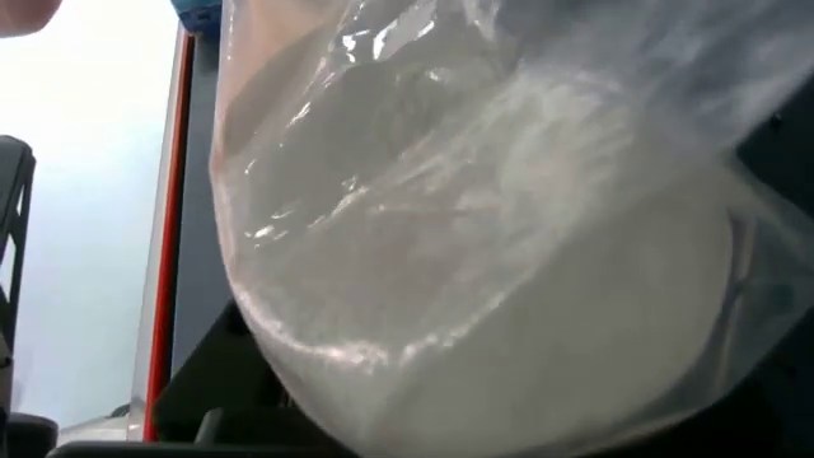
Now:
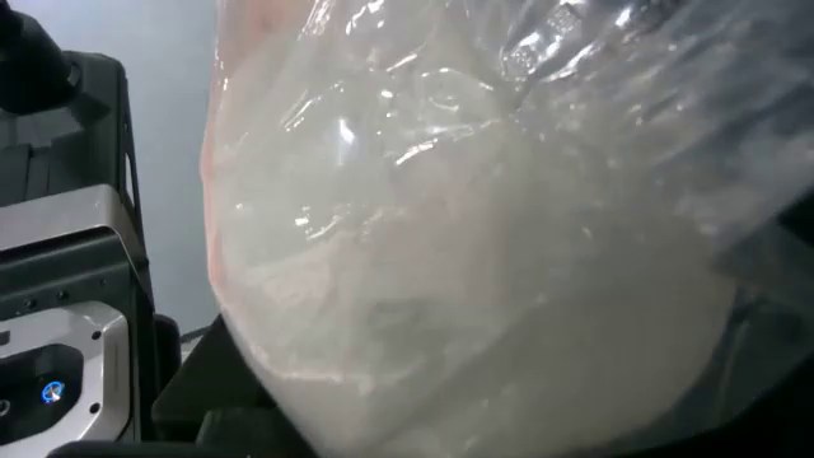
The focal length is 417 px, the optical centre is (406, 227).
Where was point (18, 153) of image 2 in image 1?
out of view
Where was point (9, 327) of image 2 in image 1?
out of view
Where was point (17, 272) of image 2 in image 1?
out of view
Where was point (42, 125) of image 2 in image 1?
out of view
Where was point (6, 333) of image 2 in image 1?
out of view
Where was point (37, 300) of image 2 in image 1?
out of view
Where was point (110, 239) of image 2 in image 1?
out of view
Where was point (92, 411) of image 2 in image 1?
out of view
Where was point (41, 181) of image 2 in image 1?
out of view
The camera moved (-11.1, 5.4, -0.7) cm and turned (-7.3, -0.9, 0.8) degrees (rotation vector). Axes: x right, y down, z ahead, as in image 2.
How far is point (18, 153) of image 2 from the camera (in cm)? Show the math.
Same point in image 1: out of view, so can't triangulate
Estimated depth: about 38.2 cm
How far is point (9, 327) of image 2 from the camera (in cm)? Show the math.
Same point in image 1: out of view, so can't triangulate
Estimated depth: about 31.5 cm
